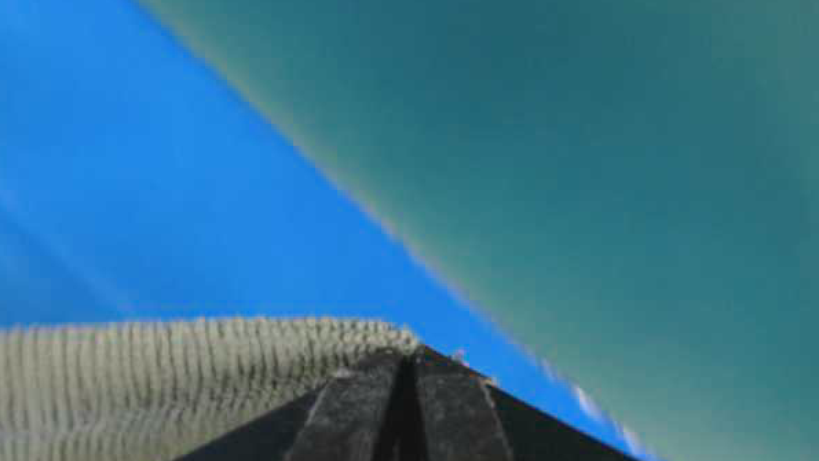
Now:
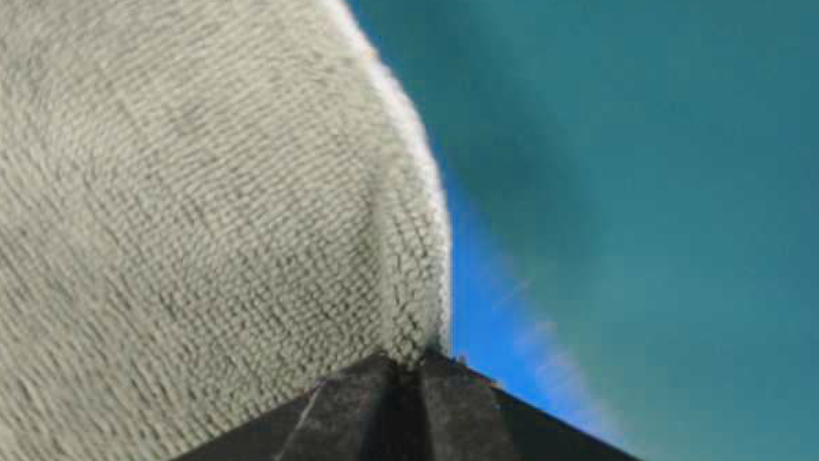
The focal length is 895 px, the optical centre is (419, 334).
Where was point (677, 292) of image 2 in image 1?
[498, 220]
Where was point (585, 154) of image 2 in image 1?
[430, 158]
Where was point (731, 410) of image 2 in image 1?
[546, 280]
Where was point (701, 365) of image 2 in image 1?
[523, 258]
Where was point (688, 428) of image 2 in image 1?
[526, 296]
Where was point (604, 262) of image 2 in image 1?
[456, 214]
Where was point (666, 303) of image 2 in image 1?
[494, 228]
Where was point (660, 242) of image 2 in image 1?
[481, 194]
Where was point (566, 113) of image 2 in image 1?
[414, 138]
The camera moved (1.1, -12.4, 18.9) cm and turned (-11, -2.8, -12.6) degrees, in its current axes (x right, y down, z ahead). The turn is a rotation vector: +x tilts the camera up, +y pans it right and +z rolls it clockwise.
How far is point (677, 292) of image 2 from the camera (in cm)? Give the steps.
Same point in image 1: (498, 220)
Lens distortion: small
Without the rotation = (498, 220) rotated by (11, 2.8, 12.6) degrees = (590, 65)
Disparity in y = 65 − 292 = -227 px
Pixels from centre = 65 − 334 = -269 px
Depth = (focal length × move down − pixels from centre × move ahead) / disparity = (895 × (-12.4) − (-269) × 18.9) / (-227) = (-11098 − (-5084.1)) / (-227) = -6013.9 / (-227) = 26.5 cm
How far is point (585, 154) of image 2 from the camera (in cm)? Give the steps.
Same point in image 1: (430, 158)
Lens distortion: small
Without the rotation = (430, 158) rotated by (11, 2.8, 12.6) degrees = (536, -17)
Disparity in y = -17 − 154 = -171 px
Pixels from centre = -17 − 334 = -351 px
Depth = (focal length × move down − pixels from centre × move ahead) / disparity = (895 × (-12.4) − (-351) × 18.9) / (-171) = (-11098 − (-6633.9)) / (-171) = -4464.1 / (-171) = 26.1 cm
